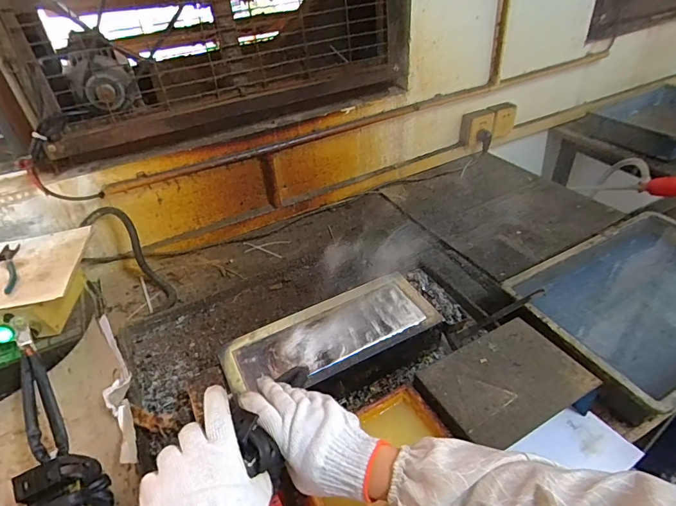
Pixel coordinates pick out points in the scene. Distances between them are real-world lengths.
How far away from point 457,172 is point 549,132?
52.5 cm

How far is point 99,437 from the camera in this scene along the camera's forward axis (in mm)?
639

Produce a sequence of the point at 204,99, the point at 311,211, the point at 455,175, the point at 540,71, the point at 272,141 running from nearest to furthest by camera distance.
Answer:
the point at 204,99, the point at 272,141, the point at 311,211, the point at 455,175, the point at 540,71

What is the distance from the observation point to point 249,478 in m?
0.387

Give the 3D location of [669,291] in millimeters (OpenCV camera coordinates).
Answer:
(567, 65, 717)

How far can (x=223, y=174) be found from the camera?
97.7 centimetres

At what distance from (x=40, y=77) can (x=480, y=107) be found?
1.087 metres

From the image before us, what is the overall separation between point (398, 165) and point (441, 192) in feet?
0.474

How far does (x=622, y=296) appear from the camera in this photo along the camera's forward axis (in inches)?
28.83

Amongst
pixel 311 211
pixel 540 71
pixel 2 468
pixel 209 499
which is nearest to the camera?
pixel 209 499

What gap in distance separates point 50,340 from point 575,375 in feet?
2.754

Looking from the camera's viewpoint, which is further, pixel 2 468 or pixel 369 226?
pixel 369 226

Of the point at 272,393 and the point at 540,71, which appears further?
the point at 540,71

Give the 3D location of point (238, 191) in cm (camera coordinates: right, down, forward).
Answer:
(-24.0, -15.0, 101.4)

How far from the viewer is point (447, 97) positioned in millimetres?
1162

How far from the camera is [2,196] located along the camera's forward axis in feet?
2.583

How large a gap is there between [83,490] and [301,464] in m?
0.307

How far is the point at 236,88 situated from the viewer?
0.895m

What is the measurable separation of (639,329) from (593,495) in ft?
1.551

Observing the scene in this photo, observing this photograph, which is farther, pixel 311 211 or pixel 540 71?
pixel 540 71

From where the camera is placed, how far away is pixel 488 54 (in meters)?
1.164

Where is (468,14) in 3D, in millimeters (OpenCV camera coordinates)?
(331, -607, 1066)

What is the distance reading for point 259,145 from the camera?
97.5 centimetres
